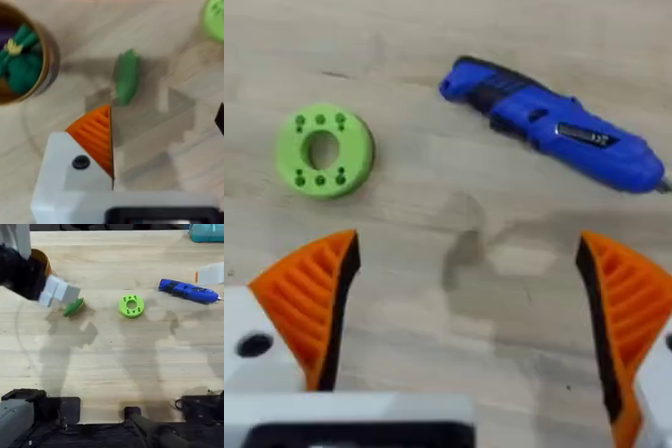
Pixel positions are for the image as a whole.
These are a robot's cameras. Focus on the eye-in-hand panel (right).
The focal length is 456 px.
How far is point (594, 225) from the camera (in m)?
0.419
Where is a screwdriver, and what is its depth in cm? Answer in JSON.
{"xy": [559, 122], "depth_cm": 38.6}
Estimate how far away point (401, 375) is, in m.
0.429
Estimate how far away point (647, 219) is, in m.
0.415
